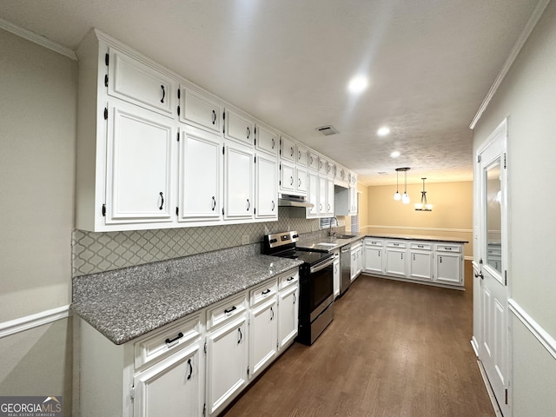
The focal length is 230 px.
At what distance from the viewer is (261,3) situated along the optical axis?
1.09 meters

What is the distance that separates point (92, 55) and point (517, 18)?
234cm

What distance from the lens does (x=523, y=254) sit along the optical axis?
134cm

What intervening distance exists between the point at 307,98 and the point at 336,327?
283 cm

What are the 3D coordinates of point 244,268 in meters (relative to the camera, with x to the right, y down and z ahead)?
(-0.33, 0.60, 2.25)

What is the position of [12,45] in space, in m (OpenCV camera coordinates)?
(-1.49, -0.91, 1.28)

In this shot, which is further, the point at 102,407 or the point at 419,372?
the point at 419,372

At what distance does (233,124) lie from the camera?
2186 mm

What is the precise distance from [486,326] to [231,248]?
2.57m

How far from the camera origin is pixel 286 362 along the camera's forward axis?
2316 mm

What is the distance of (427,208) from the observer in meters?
7.03

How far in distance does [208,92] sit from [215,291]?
1.62 meters

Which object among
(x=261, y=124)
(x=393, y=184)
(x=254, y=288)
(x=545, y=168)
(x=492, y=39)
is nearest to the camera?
(x=545, y=168)

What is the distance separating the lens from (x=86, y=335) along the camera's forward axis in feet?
4.62

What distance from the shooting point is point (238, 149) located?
2.24m

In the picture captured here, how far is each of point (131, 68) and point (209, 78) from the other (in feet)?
1.70

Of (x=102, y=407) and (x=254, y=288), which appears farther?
(x=254, y=288)

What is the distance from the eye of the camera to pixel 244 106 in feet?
7.25

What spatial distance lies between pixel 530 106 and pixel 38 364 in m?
3.16

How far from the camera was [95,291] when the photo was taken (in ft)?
5.03

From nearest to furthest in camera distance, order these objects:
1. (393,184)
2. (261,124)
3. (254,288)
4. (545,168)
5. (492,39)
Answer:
(545,168)
(492,39)
(254,288)
(261,124)
(393,184)

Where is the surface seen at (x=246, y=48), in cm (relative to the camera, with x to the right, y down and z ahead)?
(-20, -99, 140)
